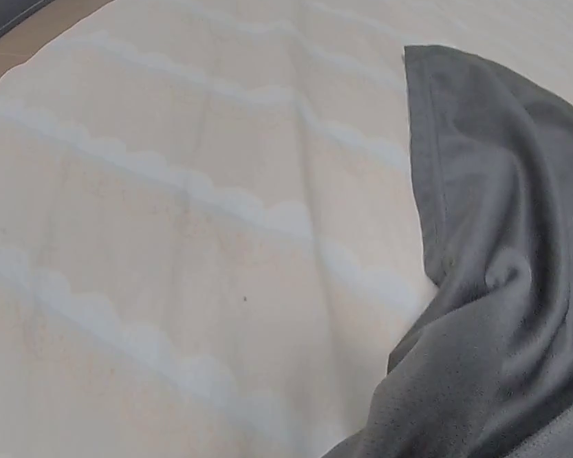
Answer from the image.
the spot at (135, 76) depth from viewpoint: 23 centimetres
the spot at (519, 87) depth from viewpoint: 24 centimetres
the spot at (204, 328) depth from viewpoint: 14 centimetres
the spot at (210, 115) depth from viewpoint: 21 centimetres
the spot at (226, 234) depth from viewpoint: 16 centimetres
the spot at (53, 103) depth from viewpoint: 22 centimetres
